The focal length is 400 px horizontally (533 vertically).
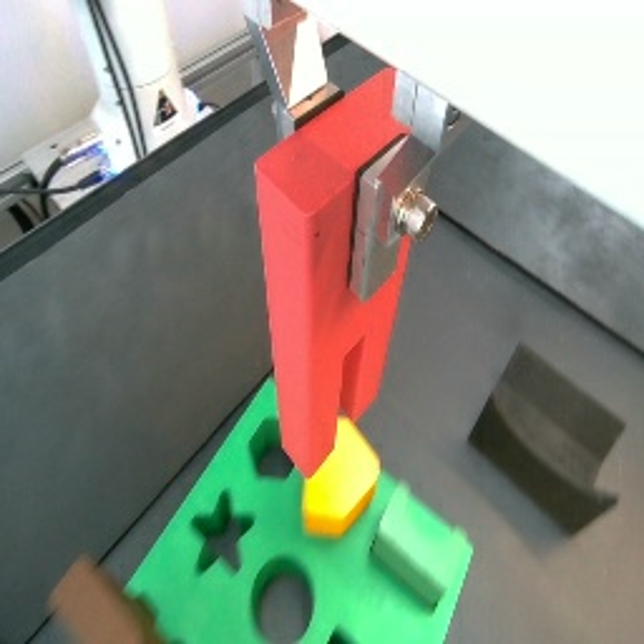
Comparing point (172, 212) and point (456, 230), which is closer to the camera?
point (172, 212)

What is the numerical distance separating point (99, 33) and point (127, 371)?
1.037ft

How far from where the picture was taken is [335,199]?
0.384ft

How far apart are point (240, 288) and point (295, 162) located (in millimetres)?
340

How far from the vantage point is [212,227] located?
0.43 m

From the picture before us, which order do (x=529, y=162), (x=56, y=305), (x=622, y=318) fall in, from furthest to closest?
(x=529, y=162)
(x=622, y=318)
(x=56, y=305)

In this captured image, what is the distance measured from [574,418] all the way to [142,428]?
465 millimetres

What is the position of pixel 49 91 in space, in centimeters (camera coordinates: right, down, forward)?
(-45.1, -29.7, 66.2)

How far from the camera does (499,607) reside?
363 mm

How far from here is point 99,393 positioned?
375 millimetres

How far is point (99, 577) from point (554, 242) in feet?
1.91

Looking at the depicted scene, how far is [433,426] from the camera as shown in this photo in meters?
0.45

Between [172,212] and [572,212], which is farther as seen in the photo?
[572,212]

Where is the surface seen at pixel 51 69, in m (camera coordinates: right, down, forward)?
(-0.441, -0.322, 0.653)

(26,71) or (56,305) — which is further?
(26,71)

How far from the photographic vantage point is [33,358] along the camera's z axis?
343 mm

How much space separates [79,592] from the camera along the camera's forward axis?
9.16 inches

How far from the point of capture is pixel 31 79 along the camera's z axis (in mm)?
640

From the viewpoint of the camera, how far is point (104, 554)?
14.94 inches

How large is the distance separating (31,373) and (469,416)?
0.45m

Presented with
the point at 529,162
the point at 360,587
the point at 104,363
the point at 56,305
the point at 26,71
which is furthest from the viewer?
the point at 26,71

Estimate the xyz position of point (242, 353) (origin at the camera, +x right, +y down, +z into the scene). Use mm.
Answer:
(-83, 25, 457)

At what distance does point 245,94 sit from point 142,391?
0.28m
